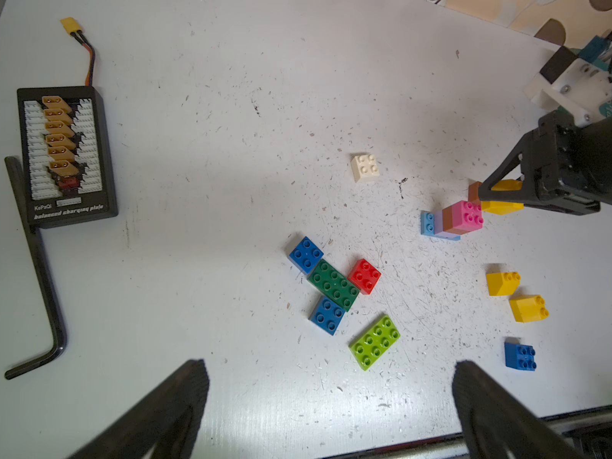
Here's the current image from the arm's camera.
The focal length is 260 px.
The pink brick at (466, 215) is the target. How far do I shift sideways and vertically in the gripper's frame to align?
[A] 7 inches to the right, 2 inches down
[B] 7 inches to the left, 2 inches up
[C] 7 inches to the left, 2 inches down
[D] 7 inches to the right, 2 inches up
A
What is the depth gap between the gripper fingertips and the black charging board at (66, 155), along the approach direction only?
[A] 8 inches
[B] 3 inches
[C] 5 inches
A
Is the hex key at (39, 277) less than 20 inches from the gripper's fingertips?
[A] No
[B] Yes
B
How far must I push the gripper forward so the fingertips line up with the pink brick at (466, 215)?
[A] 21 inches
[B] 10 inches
B
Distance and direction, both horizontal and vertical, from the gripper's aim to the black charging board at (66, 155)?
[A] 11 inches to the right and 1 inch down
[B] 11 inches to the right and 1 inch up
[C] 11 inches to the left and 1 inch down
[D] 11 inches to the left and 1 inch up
D
